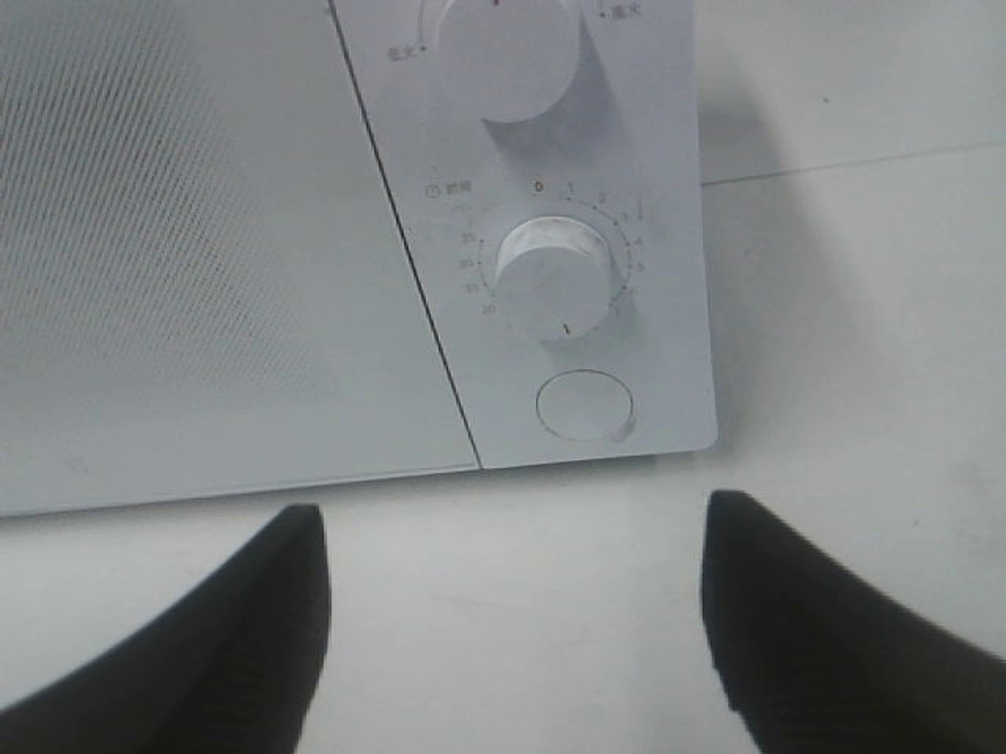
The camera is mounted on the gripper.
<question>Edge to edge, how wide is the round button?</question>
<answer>about 1.4 inches</answer>
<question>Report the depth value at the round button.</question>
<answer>about 11.3 inches</answer>
